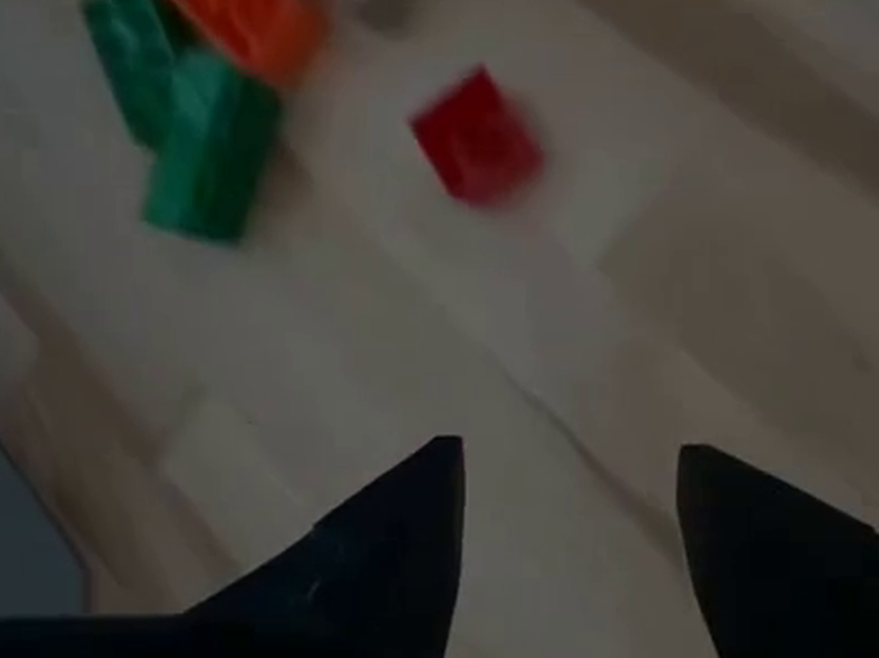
What does the red brick at (476, 139) measure across?
A) 3.5 cm B) 5.4 cm

A

Compute the depth of the red brick at (476, 139) in camera coordinates.
A) 35.2 cm B) 52.8 cm C) 23.5 cm D) 15.6 cm

C

